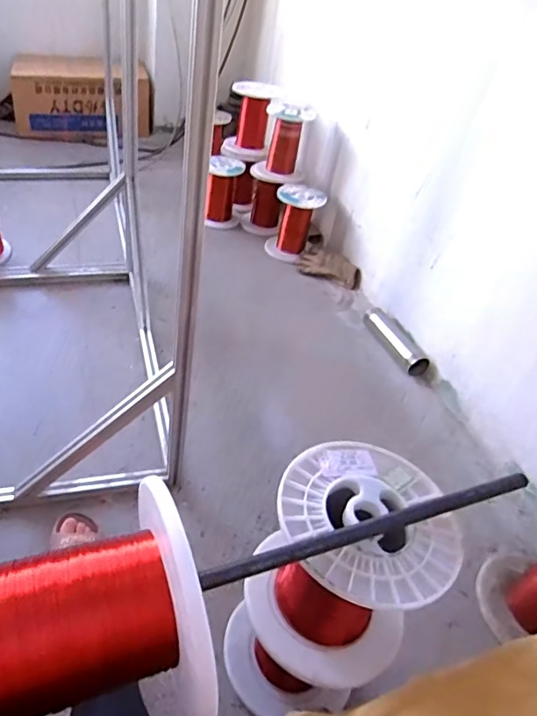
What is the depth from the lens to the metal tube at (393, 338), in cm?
150.5
